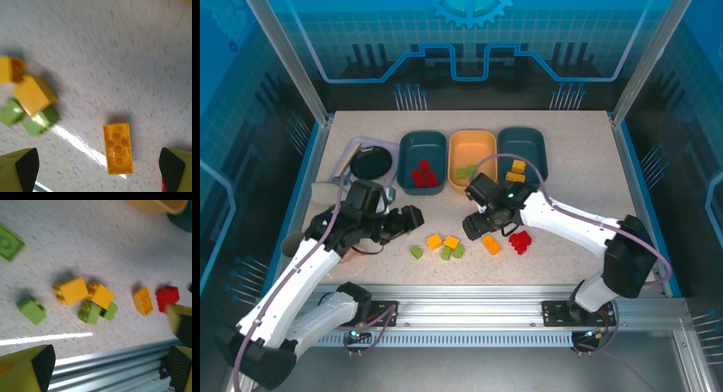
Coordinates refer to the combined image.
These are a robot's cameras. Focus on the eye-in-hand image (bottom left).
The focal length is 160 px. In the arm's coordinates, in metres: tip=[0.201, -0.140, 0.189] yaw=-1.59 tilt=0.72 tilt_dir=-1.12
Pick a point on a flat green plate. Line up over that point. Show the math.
Flat green plate: pixel (0, 235)
Going straight down, the gripper lands at: (42, 305)
Gap right in the image ≈ -0.039 m
Gap up in the image ≈ 0.090 m
Image right, in the arm's axes = (cos(yaw), sin(yaw)) = (cos(-1.59), sin(-1.59)) = (-0.019, -1.000)
Image up, in the arm's axes = (-sin(yaw), cos(yaw)) = (1.000, -0.019)
Move = gap right × image right + gap up × image up = -0.039 × (-0.019, -1.000) + 0.090 × (1.000, -0.019) = (0.091, 0.037) m
Goal = tip + move = (0.201, -0.140) + (0.091, 0.037) = (0.292, -0.103) m
Length of the move = √(0.091² + 0.037²) = 0.098 m
Lined up already (within 0.02 m)? 0.098 ≥ 0.02, so no
